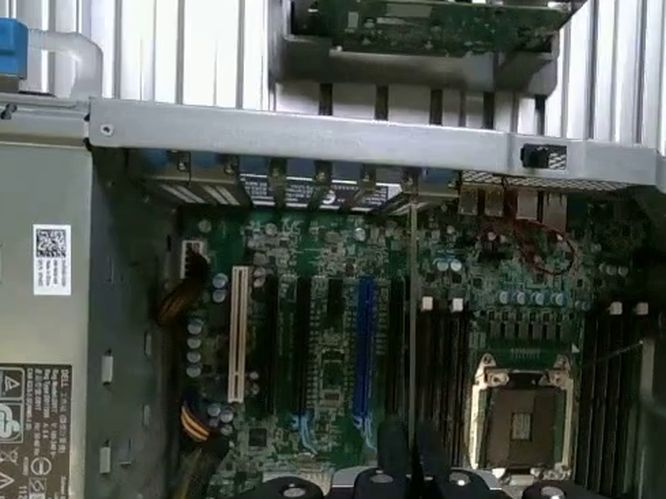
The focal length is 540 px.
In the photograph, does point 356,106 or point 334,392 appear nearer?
point 334,392

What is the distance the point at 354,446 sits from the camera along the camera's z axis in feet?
1.17

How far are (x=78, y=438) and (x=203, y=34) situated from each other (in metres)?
0.28

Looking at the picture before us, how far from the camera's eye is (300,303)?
0.35m

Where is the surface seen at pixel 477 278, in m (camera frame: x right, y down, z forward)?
(0.100, 0.020, 0.367)

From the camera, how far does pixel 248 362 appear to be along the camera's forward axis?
0.35 metres

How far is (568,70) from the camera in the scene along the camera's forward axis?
1.314 ft

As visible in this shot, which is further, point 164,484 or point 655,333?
point 655,333

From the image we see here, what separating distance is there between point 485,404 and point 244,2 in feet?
1.06

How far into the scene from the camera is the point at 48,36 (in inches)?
9.17

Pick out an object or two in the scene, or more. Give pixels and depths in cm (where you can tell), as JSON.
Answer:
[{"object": "CPU socket", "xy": [525, 422], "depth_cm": 36.8}, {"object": "ram", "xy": [413, 321]}]

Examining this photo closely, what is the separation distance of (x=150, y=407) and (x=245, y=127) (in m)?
0.18

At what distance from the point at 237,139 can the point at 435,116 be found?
0.22m

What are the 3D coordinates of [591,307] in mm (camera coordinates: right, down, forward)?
(187, 42, 374)

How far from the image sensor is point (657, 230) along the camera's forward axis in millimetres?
371

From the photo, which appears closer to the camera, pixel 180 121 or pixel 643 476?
pixel 180 121

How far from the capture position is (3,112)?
7.86 inches

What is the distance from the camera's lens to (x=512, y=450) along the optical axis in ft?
1.20
